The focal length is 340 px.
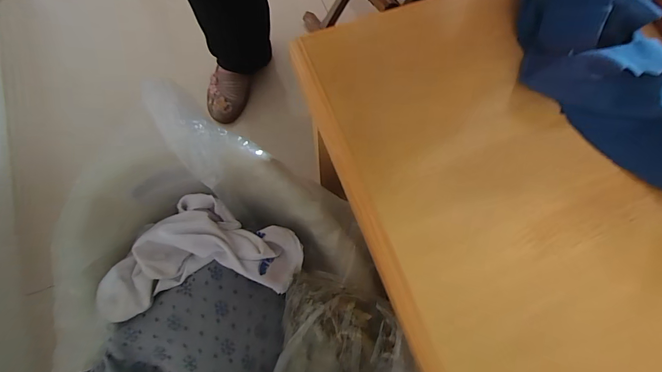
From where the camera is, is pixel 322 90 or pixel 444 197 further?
pixel 322 90

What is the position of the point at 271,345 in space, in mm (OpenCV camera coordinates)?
(-63, 168, 359)

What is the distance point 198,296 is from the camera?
0.36m

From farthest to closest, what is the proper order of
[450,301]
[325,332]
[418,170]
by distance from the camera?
[325,332], [418,170], [450,301]

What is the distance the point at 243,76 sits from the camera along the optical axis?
0.79 metres

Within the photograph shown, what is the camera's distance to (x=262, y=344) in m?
0.36

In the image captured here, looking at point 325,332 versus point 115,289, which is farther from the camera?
point 115,289

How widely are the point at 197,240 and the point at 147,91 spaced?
5.86 inches

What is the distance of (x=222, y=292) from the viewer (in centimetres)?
36.5

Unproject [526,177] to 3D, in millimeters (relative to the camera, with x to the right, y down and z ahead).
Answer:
(127, -6, 221)

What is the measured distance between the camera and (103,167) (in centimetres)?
32.7

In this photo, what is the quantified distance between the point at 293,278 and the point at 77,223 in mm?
221

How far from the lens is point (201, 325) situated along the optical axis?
35.4 cm

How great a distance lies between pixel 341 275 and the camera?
0.41m

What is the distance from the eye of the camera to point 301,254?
1.293 ft

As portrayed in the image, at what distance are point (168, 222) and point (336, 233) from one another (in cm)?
18.6

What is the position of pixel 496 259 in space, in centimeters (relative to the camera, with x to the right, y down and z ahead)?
(10.1, 4.5, 20.8)

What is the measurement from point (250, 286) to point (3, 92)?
86.7 cm

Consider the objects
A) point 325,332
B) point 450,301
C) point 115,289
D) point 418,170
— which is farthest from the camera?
point 115,289

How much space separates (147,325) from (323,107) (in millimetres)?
292

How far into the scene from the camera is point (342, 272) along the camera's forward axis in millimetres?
412

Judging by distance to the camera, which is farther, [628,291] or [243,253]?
[243,253]

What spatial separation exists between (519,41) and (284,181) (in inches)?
9.66
